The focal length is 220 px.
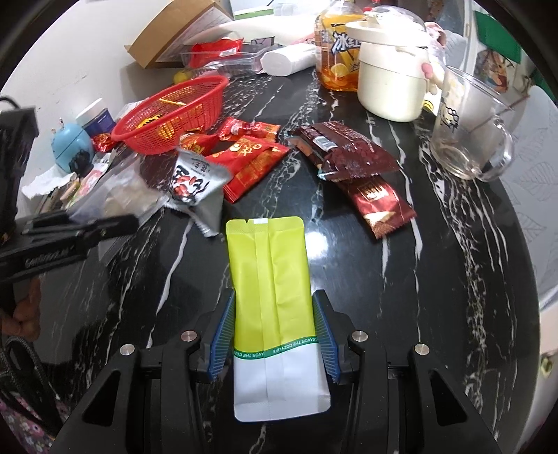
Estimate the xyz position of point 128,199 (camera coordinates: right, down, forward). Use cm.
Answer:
(-12.5, -3.3, 15.2)

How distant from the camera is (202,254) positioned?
0.15 metres

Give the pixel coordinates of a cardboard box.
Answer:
(174, 31)

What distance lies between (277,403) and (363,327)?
0.218ft

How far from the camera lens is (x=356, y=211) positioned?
158mm

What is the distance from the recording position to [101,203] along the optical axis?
140 millimetres

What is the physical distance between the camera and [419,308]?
0.11 m

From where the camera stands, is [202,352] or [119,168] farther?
[119,168]

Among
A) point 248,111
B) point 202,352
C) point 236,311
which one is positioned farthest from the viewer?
point 248,111

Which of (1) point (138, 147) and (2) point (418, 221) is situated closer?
(2) point (418, 221)

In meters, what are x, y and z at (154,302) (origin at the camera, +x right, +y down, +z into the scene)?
(-0.090, 0.048, 0.138)

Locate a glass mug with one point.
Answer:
[467, 125]

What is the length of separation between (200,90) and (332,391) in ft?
1.32

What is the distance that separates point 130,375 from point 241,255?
0.305 ft

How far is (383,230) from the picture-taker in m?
0.14

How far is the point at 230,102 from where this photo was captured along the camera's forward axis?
0.31 m

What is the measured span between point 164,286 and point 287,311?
0.314 ft

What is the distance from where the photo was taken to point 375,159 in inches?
5.60

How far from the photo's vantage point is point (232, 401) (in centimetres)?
9.9
